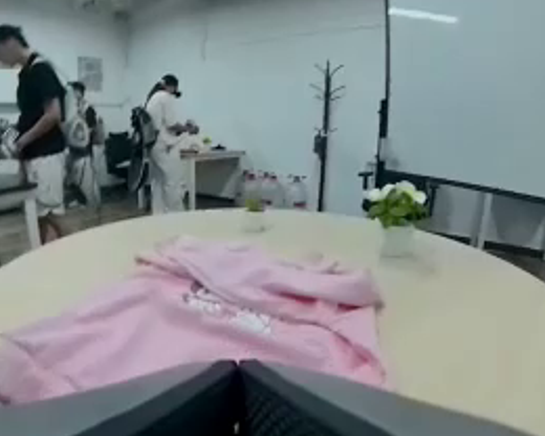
Query: I'd like the distance from the camera to the surface at [325, 342]. Use metres. No need to be exact.
Result: 0.3 m
Query: is the surface at [181, 1] closer than 2 m to the camera
(Y/N)
Result: N
Query: Which is closer to the camera if you compare the surface at [346, 223] and the surface at [19, 11]?
Result: The surface at [346, 223]
Query: Tell me the distance from the viewpoint to the surface at [216, 208]. Use metres. No need to be exact.
Result: 4.0 m
Query: Work out which of the surface at [36, 40] and the surface at [361, 374] is closer to the camera.
Result: The surface at [361, 374]
Query: Please compute the straight-line distance between the surface at [216, 208] and the surface at [181, 1]. Use metres. No need to be exact.
Result: 3.2 m
